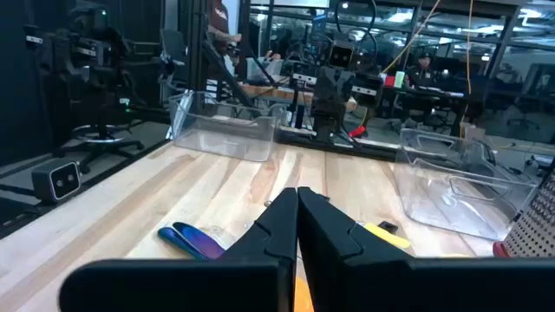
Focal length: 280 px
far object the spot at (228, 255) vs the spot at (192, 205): The spot at (192, 205)
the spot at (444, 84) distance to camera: 4067 mm
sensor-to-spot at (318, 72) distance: 590 mm
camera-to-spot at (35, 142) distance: 2192 mm
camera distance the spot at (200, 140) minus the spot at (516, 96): -3459 mm
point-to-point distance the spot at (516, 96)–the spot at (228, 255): 5442 mm
